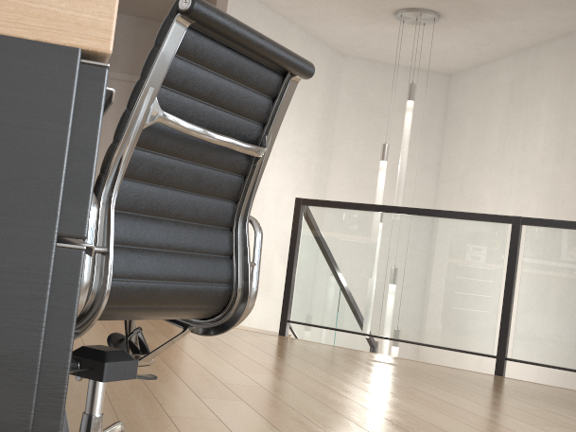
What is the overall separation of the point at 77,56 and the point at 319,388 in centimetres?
341

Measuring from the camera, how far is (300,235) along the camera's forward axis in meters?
6.08

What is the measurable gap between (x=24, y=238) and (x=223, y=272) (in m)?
1.21

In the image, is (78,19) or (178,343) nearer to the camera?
(78,19)

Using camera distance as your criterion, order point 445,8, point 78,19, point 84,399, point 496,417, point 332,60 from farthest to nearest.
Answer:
1. point 332,60
2. point 445,8
3. point 496,417
4. point 84,399
5. point 78,19

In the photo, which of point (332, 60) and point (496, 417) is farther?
point (332, 60)

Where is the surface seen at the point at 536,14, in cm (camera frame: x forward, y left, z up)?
(676, -195, 158)

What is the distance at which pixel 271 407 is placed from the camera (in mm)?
3187

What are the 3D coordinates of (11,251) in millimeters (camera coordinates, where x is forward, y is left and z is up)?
(544, 183, -24)

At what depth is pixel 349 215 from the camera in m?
5.89

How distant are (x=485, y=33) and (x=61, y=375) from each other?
731 cm

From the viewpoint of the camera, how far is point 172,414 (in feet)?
9.23

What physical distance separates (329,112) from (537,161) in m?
2.18

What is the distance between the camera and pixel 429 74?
904 centimetres

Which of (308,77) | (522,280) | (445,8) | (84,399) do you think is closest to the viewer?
(308,77)

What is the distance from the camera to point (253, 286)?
1.82 metres

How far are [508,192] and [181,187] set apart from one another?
6516mm

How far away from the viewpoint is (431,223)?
18.4 ft

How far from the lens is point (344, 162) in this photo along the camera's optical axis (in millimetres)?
8744

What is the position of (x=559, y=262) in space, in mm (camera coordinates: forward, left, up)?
(5232, -1647, -283)

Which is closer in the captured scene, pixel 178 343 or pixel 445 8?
pixel 178 343

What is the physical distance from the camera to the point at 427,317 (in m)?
5.57

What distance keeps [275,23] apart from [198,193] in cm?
604
